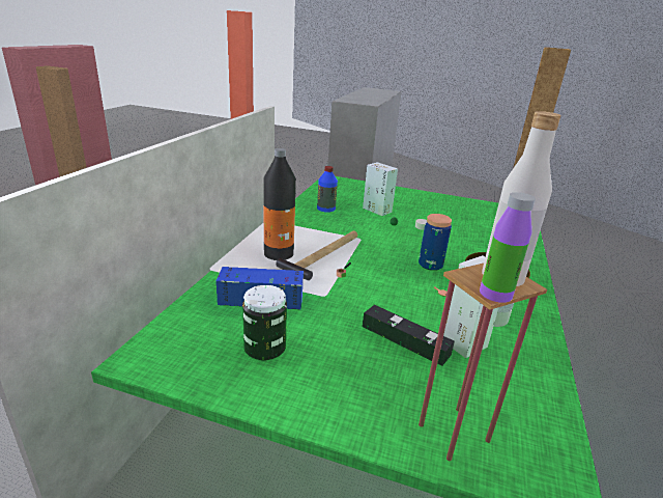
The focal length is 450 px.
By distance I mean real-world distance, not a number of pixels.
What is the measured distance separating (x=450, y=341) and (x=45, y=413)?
98.0 cm

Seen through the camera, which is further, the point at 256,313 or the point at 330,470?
the point at 330,470

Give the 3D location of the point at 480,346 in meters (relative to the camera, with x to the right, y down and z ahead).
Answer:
(0.207, 0.135, 0.627)

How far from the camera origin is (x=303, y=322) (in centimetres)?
104.3

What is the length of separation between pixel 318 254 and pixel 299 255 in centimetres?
6.6

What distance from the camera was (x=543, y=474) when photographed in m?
0.724

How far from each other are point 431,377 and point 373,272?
551mm

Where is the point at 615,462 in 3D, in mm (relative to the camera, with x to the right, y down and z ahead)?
(994, 744, 1572)

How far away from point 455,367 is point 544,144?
0.536 m

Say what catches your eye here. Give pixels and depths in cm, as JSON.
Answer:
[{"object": "hammer", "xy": [315, 256], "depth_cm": 128.4}, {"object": "box", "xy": [406, 333], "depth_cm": 96.6}, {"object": "bottle", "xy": [326, 191], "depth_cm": 160.5}]

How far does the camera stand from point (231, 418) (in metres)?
0.788

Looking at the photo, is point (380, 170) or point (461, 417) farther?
point (380, 170)

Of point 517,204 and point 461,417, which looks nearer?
point 517,204

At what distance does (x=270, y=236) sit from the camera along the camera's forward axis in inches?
49.71

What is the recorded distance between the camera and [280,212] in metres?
1.226

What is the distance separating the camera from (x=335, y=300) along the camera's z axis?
1.132 meters

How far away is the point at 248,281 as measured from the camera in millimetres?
1053

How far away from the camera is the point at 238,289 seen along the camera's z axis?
3.478ft
